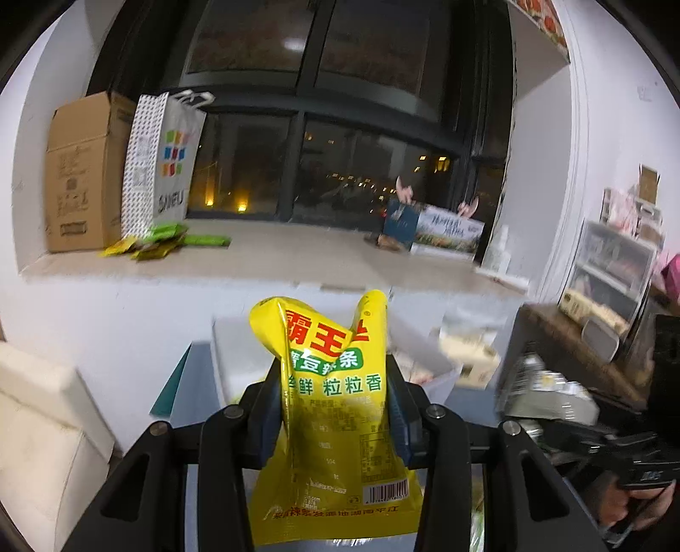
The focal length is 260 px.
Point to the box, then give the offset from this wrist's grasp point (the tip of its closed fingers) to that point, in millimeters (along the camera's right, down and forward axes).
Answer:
(238, 365), offset (-150, 75, 247)

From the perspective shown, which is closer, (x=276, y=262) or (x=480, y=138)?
(x=276, y=262)

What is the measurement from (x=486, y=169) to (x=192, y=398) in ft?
4.001

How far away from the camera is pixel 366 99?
0.757 m

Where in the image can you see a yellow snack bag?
[335, 429]

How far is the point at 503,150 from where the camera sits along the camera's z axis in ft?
2.542

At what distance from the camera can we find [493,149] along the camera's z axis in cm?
82.7

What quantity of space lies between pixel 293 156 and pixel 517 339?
0.975 m

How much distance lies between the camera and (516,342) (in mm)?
690

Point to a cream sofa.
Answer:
[42,429]

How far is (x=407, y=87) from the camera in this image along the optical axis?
0.781 metres

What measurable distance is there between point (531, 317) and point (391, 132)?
803 mm

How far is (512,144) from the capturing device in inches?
26.52

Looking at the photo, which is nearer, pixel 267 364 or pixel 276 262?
pixel 267 364

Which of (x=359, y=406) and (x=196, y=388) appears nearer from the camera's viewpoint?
(x=359, y=406)

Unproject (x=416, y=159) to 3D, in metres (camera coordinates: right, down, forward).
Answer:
(0.334, -0.554, 0.933)

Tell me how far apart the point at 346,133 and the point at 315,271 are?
2.103 feet

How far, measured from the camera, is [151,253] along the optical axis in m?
0.435

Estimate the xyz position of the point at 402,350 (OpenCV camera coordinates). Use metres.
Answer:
(0.108, 0.089, 0.404)

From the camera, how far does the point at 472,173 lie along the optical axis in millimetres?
937
